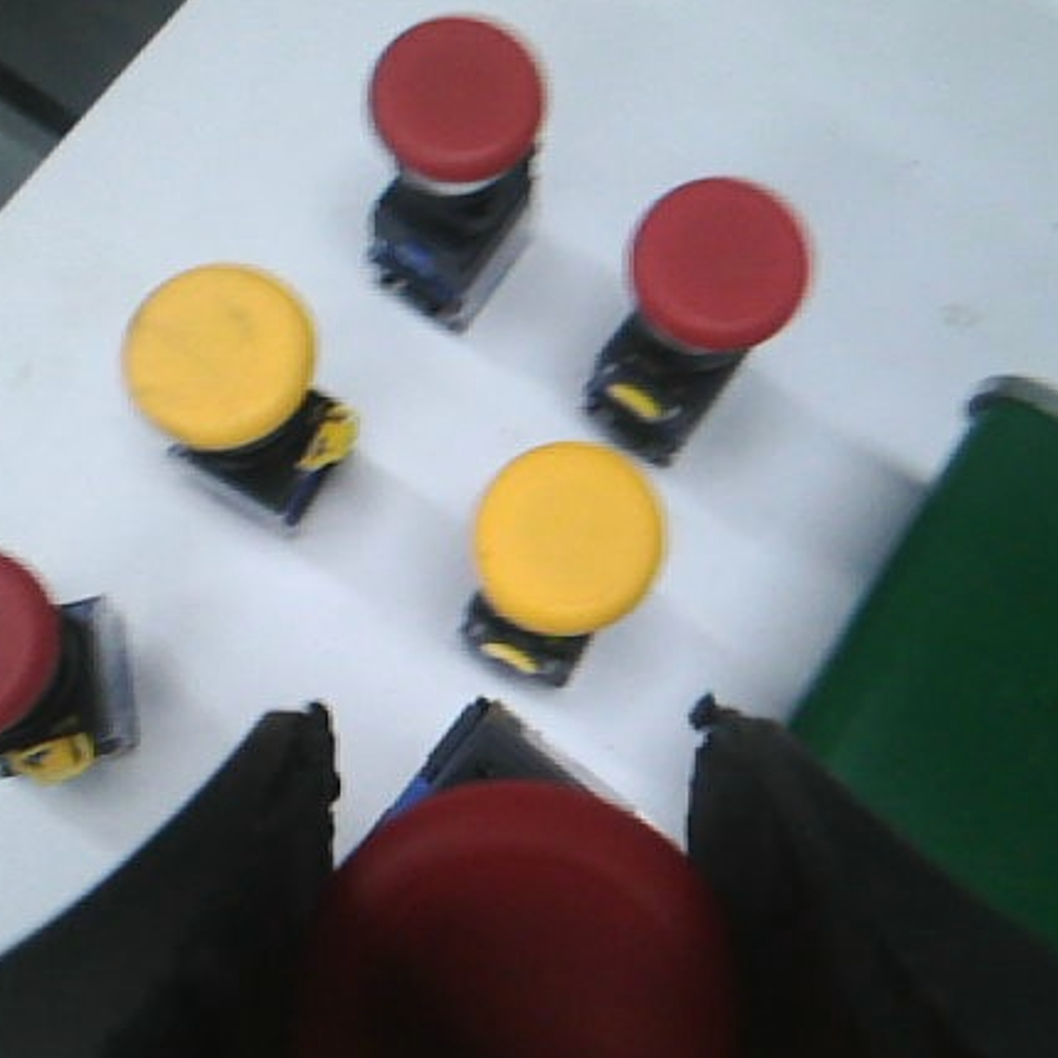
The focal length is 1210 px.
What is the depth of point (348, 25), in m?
0.346
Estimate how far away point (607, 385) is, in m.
0.283
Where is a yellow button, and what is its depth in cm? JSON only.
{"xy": [568, 543], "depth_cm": 23.2}
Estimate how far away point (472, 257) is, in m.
0.291
